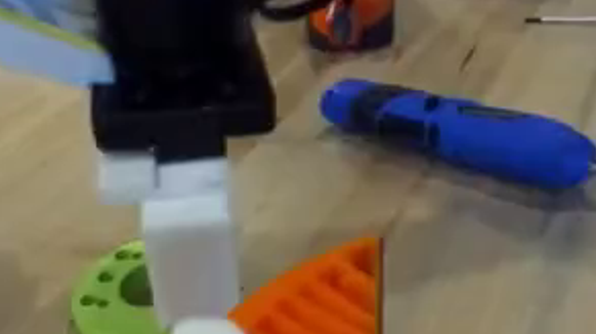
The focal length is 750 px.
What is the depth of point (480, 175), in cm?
52.1
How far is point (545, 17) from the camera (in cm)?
73.8
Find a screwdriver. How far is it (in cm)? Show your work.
Location: (519, 146)
Edges: (467, 166), (480, 106)
Span in pixels = √((480 − 467)² + (166 − 106)²) = 61 px
Actual span ≈ 4.1 cm
Distance = focal length × actual span ÷ span in pixels = 750 × 4.1 ÷ 61 = 50.4 cm
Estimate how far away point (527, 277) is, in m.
0.434
